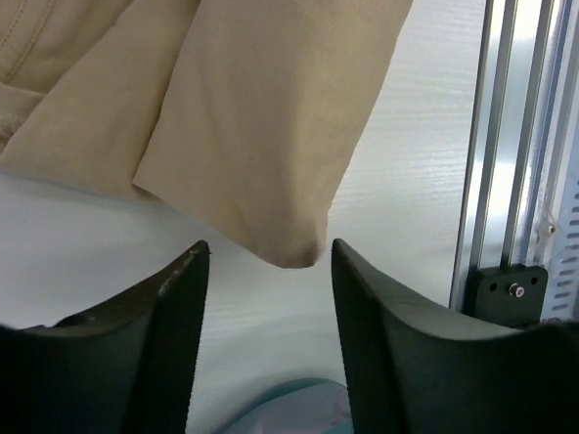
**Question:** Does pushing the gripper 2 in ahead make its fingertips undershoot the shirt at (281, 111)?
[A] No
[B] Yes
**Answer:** [A] No

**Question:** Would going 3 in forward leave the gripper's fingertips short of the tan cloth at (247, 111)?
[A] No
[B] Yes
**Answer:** [A] No

